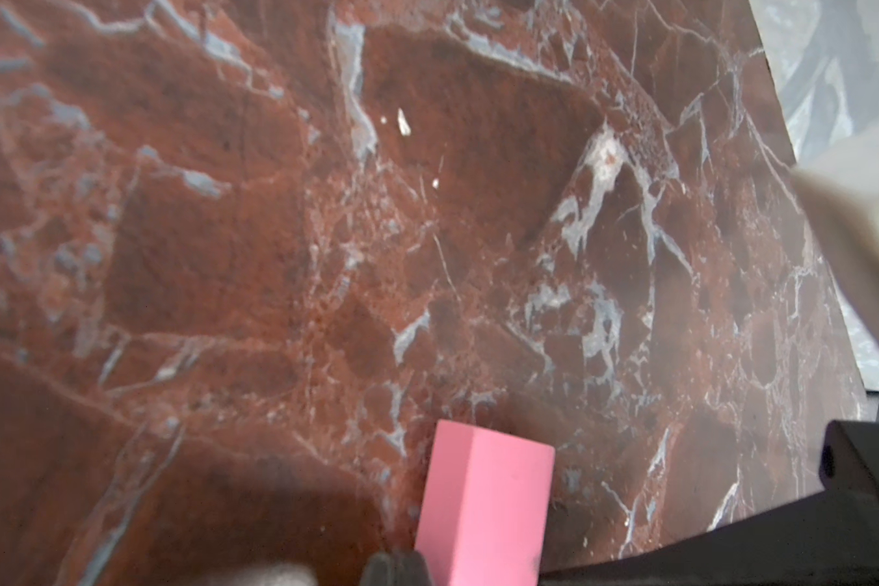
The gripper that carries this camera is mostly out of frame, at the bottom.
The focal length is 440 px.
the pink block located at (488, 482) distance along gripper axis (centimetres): 1.1
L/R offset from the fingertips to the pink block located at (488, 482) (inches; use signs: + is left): -0.8
